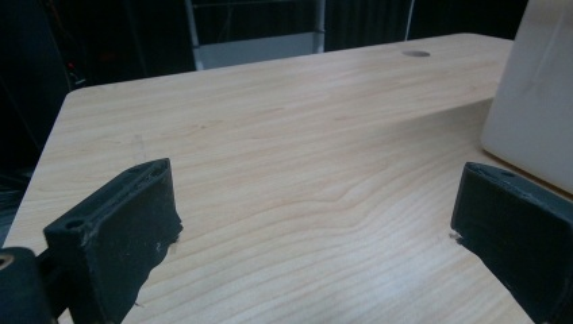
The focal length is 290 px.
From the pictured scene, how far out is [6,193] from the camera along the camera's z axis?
1125 millimetres

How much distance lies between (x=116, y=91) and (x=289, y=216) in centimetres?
34.4

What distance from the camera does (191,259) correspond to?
0.541 ft

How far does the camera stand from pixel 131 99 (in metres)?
0.375

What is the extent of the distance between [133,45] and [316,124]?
1515 mm

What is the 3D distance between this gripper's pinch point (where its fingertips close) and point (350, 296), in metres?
0.068

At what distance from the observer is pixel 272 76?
430 mm

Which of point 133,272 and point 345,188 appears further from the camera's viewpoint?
point 345,188

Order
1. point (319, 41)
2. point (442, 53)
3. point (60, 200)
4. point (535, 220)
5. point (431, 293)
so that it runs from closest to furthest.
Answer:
point (535, 220)
point (431, 293)
point (60, 200)
point (442, 53)
point (319, 41)

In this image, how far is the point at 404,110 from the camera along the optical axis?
1.053 ft

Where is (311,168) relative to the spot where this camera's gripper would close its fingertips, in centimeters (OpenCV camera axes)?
(1.0, -0.3, 12.3)

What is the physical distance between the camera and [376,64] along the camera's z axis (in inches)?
18.24

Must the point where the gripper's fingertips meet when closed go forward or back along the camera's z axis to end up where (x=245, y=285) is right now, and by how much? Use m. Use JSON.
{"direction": "forward", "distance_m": 0.037}

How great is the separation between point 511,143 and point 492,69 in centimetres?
26.8

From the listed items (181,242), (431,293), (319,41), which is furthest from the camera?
(319,41)

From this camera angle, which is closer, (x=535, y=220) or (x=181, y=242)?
(x=535, y=220)

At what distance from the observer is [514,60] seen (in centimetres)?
20.6

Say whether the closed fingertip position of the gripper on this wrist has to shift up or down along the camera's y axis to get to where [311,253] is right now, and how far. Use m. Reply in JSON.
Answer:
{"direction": "down", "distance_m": 0.044}

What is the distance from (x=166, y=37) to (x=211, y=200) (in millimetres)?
1601

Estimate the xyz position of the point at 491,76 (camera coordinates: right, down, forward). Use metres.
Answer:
(0.280, -0.118, 0.399)

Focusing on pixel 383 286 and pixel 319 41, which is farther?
pixel 319 41

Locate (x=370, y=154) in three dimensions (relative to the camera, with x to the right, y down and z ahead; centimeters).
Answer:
(7.2, -0.7, 24.9)

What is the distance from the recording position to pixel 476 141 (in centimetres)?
26.0

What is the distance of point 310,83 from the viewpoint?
403mm

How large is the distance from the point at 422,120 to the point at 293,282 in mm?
225

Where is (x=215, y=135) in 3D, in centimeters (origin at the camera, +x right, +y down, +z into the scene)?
(-7.0, -2.6, 28.7)
